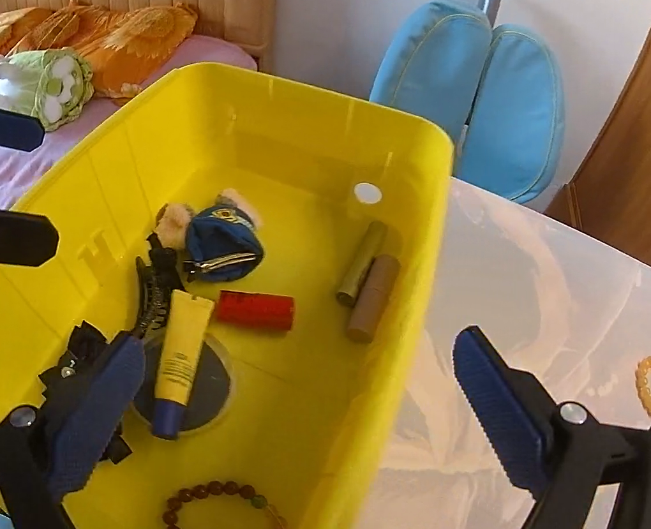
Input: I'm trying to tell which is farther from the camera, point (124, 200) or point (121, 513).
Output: point (124, 200)
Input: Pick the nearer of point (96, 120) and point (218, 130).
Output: point (218, 130)
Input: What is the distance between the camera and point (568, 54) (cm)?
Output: roughly 81.4 centimetres
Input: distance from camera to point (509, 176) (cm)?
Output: roughly 76.5 centimetres
